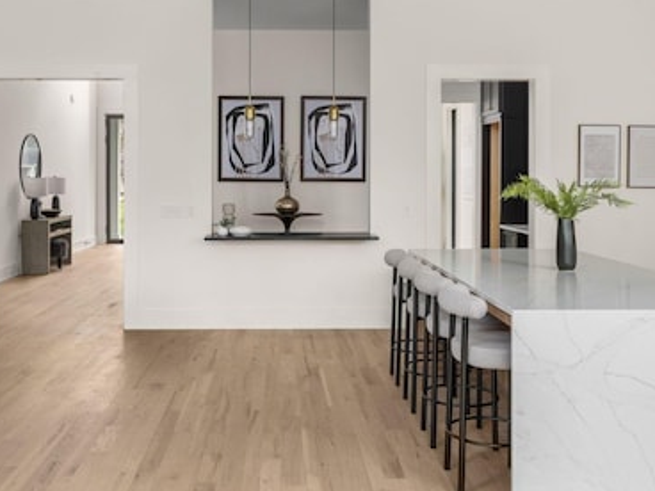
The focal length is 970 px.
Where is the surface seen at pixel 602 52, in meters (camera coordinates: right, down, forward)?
(2.20, -1.54, 7.87)

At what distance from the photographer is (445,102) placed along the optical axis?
37.6 feet

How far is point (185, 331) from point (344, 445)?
3.61 metres

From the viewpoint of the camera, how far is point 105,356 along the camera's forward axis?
6.66m

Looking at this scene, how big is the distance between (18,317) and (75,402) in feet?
11.8

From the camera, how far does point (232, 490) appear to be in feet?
12.2

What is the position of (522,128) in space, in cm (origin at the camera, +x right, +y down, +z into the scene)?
(190, -114, 959)

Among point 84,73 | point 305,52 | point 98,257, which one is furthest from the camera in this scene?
point 98,257

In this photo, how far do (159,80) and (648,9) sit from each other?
3.96 meters

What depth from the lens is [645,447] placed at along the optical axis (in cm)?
342

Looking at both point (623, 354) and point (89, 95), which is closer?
point (623, 354)

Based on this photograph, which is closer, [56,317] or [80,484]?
[80,484]

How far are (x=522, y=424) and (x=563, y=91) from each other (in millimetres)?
4983

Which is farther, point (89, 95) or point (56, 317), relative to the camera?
point (89, 95)

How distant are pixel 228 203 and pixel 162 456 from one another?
17.4 ft

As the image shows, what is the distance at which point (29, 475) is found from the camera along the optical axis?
12.7 feet

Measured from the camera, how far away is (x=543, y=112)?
25.8 ft

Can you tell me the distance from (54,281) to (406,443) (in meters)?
8.00

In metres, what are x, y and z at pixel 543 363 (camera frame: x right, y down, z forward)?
(0.75, 0.41, 3.40)

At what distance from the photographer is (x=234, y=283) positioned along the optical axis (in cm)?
796

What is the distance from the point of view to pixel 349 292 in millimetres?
7991

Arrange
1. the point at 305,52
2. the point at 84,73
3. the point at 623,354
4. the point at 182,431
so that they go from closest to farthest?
the point at 623,354
the point at 182,431
the point at 84,73
the point at 305,52

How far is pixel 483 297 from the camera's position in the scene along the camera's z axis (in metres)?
3.91
